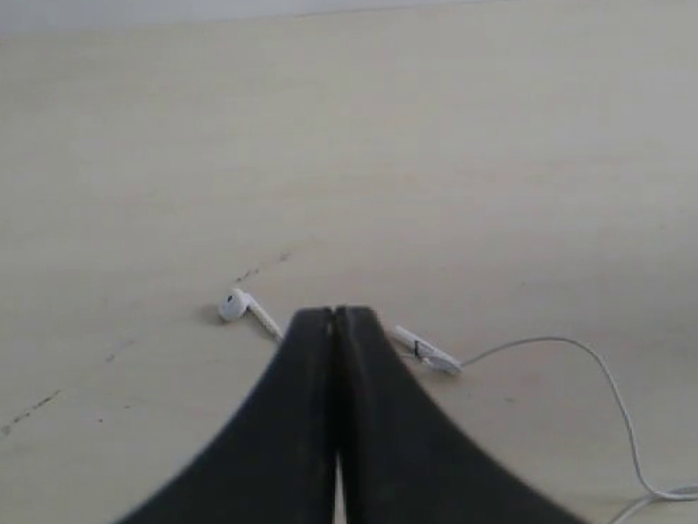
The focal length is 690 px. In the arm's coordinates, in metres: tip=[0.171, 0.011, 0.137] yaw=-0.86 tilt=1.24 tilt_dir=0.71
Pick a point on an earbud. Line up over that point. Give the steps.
Earbud: at (238, 303)
Spot straight below the gripper: below the picture
Offset right in the picture ≈ -0.048 m
Offset up in the picture ≈ 0.164 m
Picture right, in the arm's axes = (cos(yaw), sin(yaw)) = (cos(-0.86), sin(-0.86)) = (0.652, -0.758)
Picture up, in the arm's axes = (-sin(yaw), cos(yaw)) = (0.758, 0.652)
Move = offset right × picture right + offset up × picture up = -0.048 × (0.652, -0.758) + 0.164 × (0.758, 0.652) = (0.093, 0.143) m
New position = tip + move = (0.171, 0.011) + (0.093, 0.143) = (0.264, 0.154) m
Distance to move = √(0.093² + 0.143²) = 0.171 m
Lined up already (within 0.02 m)? 0.171 ≥ 0.02, so no
